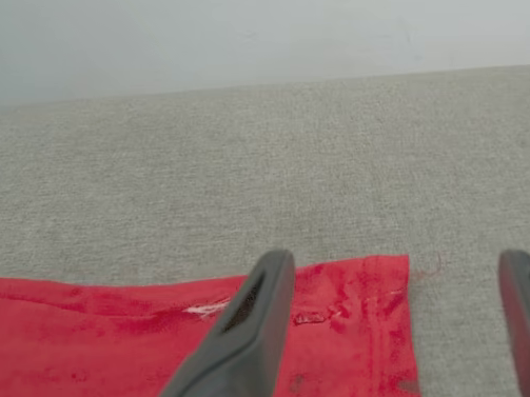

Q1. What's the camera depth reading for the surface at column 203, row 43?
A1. 57.6 centimeters

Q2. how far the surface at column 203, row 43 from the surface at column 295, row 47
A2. 9.4 centimeters

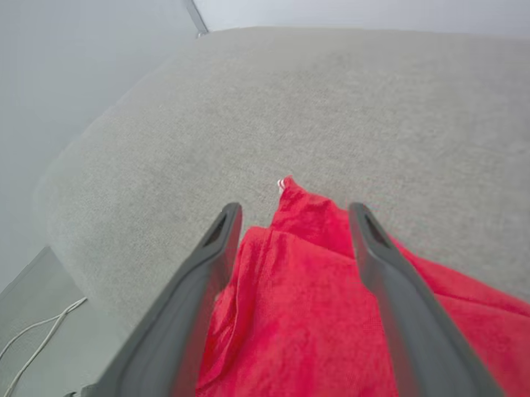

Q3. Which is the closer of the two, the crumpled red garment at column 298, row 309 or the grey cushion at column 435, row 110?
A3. The crumpled red garment

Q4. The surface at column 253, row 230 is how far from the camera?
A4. 19.8 centimeters

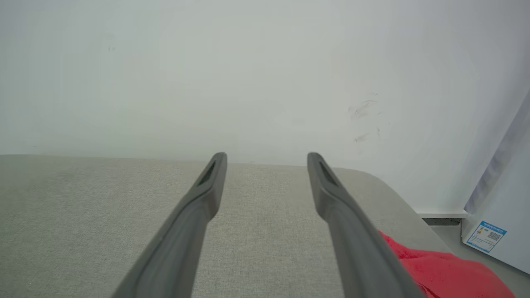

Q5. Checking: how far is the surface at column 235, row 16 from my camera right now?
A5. 53.4 centimeters

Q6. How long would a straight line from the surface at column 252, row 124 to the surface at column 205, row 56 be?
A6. 23.8 centimeters

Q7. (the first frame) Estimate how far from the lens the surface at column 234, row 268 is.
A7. 23.0 centimeters

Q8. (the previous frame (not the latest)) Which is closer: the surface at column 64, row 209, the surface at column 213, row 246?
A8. The surface at column 213, row 246

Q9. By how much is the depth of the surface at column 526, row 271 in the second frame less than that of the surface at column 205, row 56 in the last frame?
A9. 42.1 centimeters

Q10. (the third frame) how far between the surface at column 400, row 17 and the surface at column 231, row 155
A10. 62.3 centimeters

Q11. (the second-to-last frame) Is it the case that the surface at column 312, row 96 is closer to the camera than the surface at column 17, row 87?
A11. Yes

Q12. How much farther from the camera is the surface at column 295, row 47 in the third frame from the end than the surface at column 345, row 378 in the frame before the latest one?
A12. 43.3 centimeters

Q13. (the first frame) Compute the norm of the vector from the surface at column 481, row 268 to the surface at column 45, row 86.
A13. 53.3 centimeters

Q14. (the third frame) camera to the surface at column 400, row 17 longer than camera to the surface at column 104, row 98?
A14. No

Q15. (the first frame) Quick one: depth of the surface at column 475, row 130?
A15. 30.5 centimeters

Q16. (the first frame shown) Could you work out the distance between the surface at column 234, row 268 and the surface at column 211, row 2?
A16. 39.4 centimeters

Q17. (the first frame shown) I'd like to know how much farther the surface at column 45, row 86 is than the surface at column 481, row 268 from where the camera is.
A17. 40.5 centimeters

